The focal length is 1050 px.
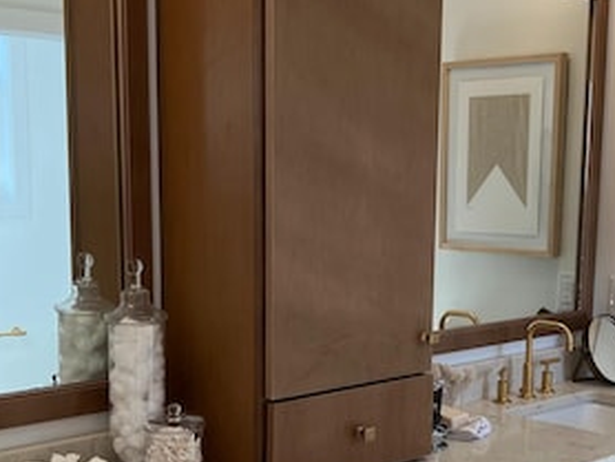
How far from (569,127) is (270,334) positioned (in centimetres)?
149

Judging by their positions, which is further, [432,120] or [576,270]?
[576,270]

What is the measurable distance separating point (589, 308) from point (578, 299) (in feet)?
0.20

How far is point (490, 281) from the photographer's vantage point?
8.92ft

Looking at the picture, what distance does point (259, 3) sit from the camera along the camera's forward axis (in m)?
1.77

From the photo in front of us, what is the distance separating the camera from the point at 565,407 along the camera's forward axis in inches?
109

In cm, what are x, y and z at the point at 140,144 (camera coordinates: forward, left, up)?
(195, 30, 15)

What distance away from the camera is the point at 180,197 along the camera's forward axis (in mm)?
1934

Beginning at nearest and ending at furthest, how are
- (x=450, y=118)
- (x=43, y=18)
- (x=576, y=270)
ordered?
(x=43, y=18)
(x=450, y=118)
(x=576, y=270)

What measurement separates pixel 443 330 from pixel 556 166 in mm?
650

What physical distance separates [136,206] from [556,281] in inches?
56.8

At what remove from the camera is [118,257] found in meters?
1.93

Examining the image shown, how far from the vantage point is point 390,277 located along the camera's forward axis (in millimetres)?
1976

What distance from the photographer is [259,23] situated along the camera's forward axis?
1769 mm

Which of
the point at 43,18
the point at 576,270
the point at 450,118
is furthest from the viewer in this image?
the point at 576,270

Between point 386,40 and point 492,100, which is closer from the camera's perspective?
point 386,40

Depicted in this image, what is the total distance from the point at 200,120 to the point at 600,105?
1.56 metres

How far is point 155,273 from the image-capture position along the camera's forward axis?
199 cm

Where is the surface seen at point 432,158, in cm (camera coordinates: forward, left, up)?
(206, -24, 14)

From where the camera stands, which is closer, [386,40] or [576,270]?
[386,40]

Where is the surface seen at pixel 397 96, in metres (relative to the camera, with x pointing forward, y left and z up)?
(1.97, -0.17, 0.25)

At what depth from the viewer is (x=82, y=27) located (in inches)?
74.5

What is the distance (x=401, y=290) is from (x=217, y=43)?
57cm
